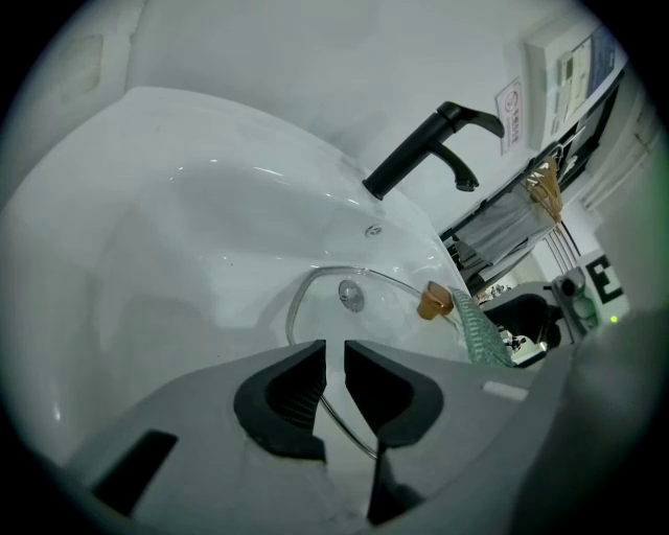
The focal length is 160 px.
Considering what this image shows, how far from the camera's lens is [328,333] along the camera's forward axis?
0.685 ft

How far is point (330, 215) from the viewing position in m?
0.186

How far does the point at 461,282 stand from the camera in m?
0.392

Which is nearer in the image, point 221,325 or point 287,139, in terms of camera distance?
point 221,325

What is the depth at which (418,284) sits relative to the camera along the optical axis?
0.404 metres

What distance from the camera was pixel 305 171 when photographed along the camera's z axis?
0.497ft

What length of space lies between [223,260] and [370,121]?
317 millimetres

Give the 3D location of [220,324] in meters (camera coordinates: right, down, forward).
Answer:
(-0.113, 0.059, 0.131)

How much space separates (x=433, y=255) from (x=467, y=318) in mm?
321

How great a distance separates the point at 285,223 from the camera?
16.8cm

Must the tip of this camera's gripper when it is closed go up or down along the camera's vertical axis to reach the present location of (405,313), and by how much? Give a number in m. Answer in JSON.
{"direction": "down", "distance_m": 0.057}

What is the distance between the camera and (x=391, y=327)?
288 millimetres

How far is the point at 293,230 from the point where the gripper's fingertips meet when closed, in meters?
0.131

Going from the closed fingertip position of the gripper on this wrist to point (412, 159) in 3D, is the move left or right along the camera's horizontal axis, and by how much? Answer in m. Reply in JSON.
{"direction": "right", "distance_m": 0.103}

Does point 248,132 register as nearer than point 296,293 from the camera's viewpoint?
Yes

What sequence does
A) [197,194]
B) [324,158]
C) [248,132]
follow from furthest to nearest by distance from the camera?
[324,158]
[248,132]
[197,194]

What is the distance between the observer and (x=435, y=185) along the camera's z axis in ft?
1.238

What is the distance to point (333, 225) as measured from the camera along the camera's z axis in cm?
20.1

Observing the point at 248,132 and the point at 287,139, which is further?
the point at 287,139

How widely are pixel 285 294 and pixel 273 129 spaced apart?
20.2cm

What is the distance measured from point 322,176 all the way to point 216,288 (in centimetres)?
17.0

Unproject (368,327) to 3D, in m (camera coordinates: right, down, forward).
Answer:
(0.058, 0.108, 0.257)

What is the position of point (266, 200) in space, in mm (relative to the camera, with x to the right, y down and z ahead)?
(-64, -61, 135)

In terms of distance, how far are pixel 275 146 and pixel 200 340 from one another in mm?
204

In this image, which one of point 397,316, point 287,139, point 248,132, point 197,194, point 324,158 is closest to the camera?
point 197,194

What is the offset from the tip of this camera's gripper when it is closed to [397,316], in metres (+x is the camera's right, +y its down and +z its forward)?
(0.126, 0.055, 0.203)

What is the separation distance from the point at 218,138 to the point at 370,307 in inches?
12.35
